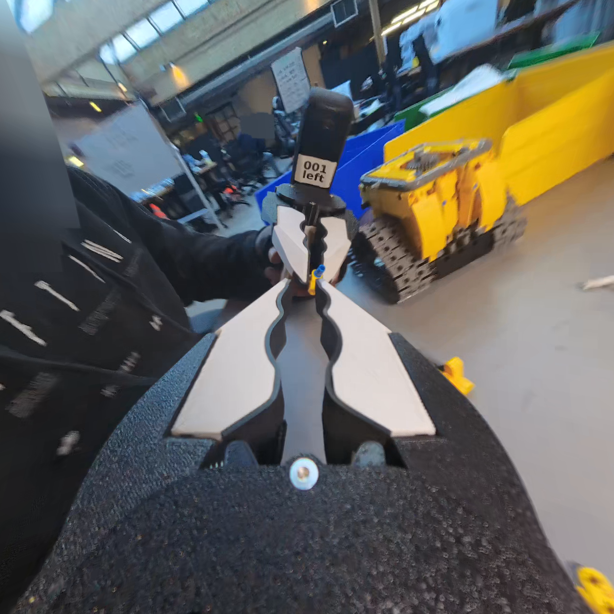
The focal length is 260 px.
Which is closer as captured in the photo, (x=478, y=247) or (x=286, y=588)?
(x=286, y=588)

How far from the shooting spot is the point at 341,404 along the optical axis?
0.070 meters

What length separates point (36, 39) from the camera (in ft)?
11.993

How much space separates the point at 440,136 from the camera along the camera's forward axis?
448 mm

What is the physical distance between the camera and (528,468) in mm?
142

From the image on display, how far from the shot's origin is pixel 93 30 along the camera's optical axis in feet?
12.237

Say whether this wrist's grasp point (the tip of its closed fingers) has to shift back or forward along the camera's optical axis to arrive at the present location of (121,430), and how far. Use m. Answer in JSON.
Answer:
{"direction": "back", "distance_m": 0.090}

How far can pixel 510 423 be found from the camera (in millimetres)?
161

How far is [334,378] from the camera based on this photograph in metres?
0.077

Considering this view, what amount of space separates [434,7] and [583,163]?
23.560 ft

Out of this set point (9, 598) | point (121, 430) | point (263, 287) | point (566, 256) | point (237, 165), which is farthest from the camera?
point (237, 165)

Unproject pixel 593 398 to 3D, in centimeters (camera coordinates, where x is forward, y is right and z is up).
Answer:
(15.5, 17.2, -5.5)

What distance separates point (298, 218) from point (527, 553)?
0.220 metres

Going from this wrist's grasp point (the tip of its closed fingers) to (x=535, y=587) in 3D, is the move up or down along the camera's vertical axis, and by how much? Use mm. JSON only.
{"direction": "down", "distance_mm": 57}

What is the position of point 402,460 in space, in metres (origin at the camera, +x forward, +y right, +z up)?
(0.058, 0.022, -0.035)

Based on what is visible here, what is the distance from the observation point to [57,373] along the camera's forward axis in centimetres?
20.0

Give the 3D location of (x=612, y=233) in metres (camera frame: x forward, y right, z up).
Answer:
(0.241, 0.286, 0.068)

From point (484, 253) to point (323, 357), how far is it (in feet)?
0.656

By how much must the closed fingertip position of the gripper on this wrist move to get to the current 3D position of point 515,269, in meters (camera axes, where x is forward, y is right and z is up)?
(0.100, 0.205, 0.022)

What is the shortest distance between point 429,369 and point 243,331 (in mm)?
64

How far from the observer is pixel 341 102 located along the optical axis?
215 millimetres

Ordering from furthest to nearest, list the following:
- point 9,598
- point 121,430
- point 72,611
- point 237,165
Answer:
point 237,165 → point 9,598 → point 121,430 → point 72,611

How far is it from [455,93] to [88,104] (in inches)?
272.30

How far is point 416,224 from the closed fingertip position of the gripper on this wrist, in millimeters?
135

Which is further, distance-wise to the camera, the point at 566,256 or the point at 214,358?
the point at 566,256

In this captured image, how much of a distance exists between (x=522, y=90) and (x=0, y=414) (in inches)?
30.81
